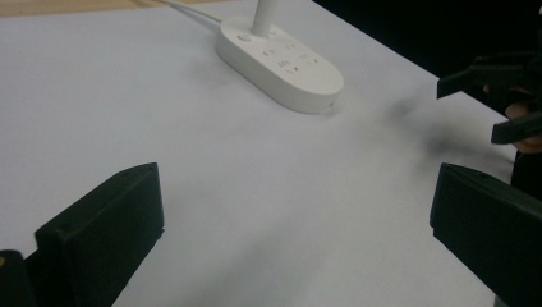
The spot at pixel [41, 96] is how far from the camera?

roughly 9.1 inches

Is the spot at pixel [55, 157] nearer to the point the photo was taken from than the spot at pixel [148, 74]? Write 1 for yes and 0 for no.

1

distance camera the spot at pixel [70, 243]

roughly 2.1 inches

How far is the spot at pixel [307, 165] from where the picture was taken?

roughly 10.5 inches

How far away from the viewer does the spot at pixel [453, 172] sit?

roughly 3.2 inches

